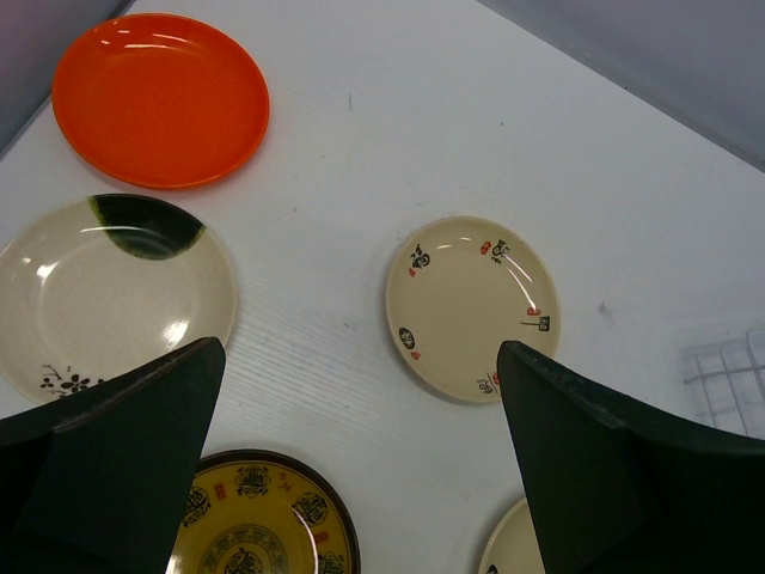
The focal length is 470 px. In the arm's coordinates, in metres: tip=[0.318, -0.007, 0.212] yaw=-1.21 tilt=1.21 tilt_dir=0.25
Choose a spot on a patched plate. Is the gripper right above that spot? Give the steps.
Patched plate: pixel (261, 514)
Spot straight below the gripper: (292, 400)
Gap right in the image: about -0.016 m
Gap up in the image: about -0.074 m
Image right, in the arm's axes = (cos(yaw), sin(yaw)) = (cos(-1.21), sin(-1.21)) = (0.353, -0.936)
Image up, in the arm's axes = (-sin(yaw), cos(yaw)) = (0.936, 0.353)
Move = gap right * image right + gap up * image up = -0.016 * (0.353, -0.936) + (-0.074) * (0.936, 0.353) = (-0.075, -0.011) m
New position = tip + move = (0.318, -0.007) + (-0.075, -0.011) = (0.243, -0.018) m
Length of the move = sqrt((-0.075)^2 + (-0.011)^2) = 0.076 m
Lined up (within 0.02 m)? 0.076 >= 0.02, so no
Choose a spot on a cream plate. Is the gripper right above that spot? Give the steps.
Cream plate: pixel (469, 289)
Spot straight below the gripper: (292, 400)
Gap right in the image: about 0.137 m
Gap up in the image: about 0.093 m
Image right, in the arm's axes = (cos(yaw), sin(yaw)) = (cos(-1.21), sin(-1.21)) = (0.353, -0.936)
Image up, in the arm's axes = (-sin(yaw), cos(yaw)) = (0.936, 0.353)
Move = gap right * image right + gap up * image up = 0.137 * (0.353, -0.936) + 0.093 * (0.936, 0.353) = (0.135, -0.095) m
New position = tip + move = (0.318, -0.007) + (0.135, -0.095) = (0.453, -0.102) m
Length of the move = sqrt(0.135^2 + (-0.095)^2) = 0.165 m
Lined up (within 0.02 m)? 0.165 >= 0.02, so no
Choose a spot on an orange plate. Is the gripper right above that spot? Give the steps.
Orange plate: pixel (160, 98)
Spot straight below the gripper: (292, 400)
Gap right in the image: about -0.118 m
Gap up in the image: about 0.223 m
Image right, in the arm's axes = (cos(yaw), sin(yaw)) = (cos(-1.21), sin(-1.21)) = (0.353, -0.936)
Image up, in the arm's axes = (-sin(yaw), cos(yaw)) = (0.936, 0.353)
Move = gap right * image right + gap up * image up = -0.118 * (0.353, -0.936) + 0.223 * (0.936, 0.353) = (0.167, 0.189) m
New position = tip + move = (0.318, -0.007) + (0.167, 0.189) = (0.485, 0.182) m
Length of the move = sqrt(0.167^2 + 0.189^2) = 0.252 m
Lined up (within 0.02 m)? 0.252 >= 0.02, so no
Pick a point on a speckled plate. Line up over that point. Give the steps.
Speckled plate: pixel (510, 553)
Spot straight below the gripper: (292, 400)
Gap right in the image: about 0.164 m
Gap up in the image: about -0.104 m
Image right, in the arm's axes = (cos(yaw), sin(yaw)) = (cos(-1.21), sin(-1.21)) = (0.353, -0.936)
Image up, in the arm's axes = (-sin(yaw), cos(yaw)) = (0.936, 0.353)
Move = gap right * image right + gap up * image up = 0.164 * (0.353, -0.936) + (-0.104) * (0.936, 0.353) = (-0.039, -0.190) m
New position = tip + move = (0.318, -0.007) + (-0.039, -0.190) = (0.279, -0.197) m
Length of the move = sqrt((-0.039)^2 + (-0.190)^2) = 0.194 m
Lined up already (within 0.02 m)? 0.194 >= 0.02, so no
